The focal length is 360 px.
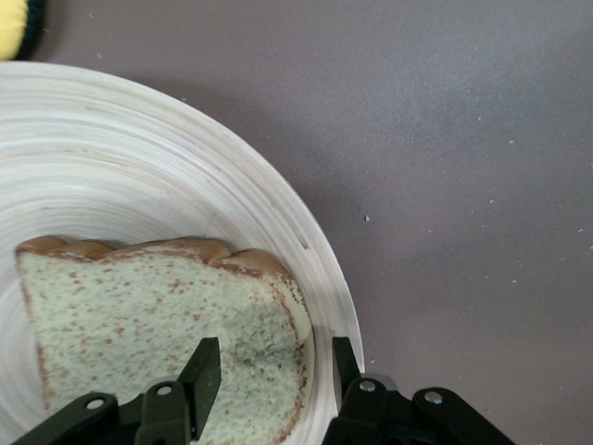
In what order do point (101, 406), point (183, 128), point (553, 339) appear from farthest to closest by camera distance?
1. point (553, 339)
2. point (183, 128)
3. point (101, 406)

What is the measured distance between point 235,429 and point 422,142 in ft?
0.581

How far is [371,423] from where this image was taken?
9.1 cm

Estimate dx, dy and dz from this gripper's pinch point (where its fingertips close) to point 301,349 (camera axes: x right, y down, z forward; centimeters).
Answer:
(1.2, 0.0, 0.7)

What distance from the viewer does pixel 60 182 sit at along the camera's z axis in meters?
0.177

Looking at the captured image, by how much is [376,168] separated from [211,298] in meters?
0.109

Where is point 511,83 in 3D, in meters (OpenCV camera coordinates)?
(0.112, -0.074, 0.187)

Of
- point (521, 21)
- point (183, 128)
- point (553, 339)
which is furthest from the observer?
point (553, 339)

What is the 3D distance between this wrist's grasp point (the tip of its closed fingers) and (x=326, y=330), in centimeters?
2.7

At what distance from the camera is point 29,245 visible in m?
0.173

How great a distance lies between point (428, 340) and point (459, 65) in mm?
153

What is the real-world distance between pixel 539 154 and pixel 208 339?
0.194 meters

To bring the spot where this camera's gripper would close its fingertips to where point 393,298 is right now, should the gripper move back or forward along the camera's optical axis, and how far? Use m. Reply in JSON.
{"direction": "forward", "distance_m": 0.041}

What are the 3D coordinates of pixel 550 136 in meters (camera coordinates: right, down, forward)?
(0.136, -0.047, 0.191)

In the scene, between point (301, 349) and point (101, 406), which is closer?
point (101, 406)

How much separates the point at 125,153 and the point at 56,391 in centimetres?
12.6

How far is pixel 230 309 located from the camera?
16.9 cm

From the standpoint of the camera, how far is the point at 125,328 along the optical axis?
0.173 m

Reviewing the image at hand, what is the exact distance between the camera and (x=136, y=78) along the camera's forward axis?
0.188m

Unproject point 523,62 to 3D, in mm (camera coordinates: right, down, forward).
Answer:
(117, -84, 185)

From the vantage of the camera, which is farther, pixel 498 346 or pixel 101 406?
pixel 498 346

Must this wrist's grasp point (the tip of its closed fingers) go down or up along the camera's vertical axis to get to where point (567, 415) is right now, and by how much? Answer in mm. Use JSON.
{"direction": "down", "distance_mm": 56}

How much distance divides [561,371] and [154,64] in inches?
11.40

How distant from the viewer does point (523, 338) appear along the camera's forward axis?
208 mm

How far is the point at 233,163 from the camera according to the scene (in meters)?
0.160

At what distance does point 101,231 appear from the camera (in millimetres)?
186

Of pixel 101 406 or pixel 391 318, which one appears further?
pixel 391 318
